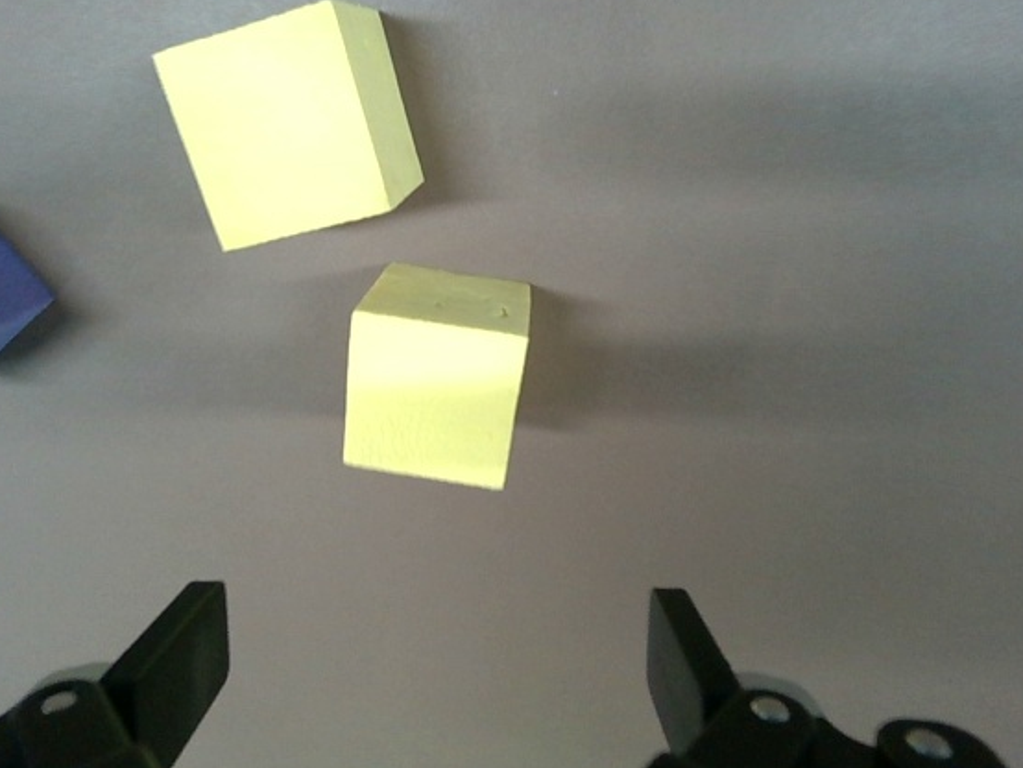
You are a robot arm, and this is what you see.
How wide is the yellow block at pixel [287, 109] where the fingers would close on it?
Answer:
8 centimetres.
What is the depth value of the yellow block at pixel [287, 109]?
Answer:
22 centimetres.
